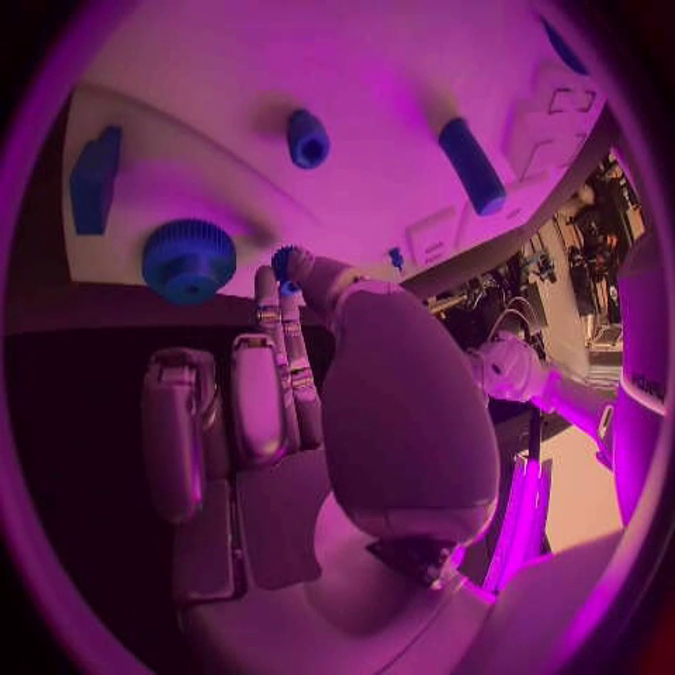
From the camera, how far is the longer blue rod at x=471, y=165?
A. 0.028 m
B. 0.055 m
B. 0.055 m
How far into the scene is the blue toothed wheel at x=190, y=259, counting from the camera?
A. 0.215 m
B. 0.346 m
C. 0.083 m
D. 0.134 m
C. 0.083 m
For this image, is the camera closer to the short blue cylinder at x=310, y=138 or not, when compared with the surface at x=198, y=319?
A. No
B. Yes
B. Yes
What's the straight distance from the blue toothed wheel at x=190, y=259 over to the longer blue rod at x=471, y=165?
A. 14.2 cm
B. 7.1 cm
A. 14.2 cm
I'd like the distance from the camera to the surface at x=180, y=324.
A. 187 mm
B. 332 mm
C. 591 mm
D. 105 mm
A. 187 mm
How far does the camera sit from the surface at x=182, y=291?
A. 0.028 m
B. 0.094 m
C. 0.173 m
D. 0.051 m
B. 0.094 m
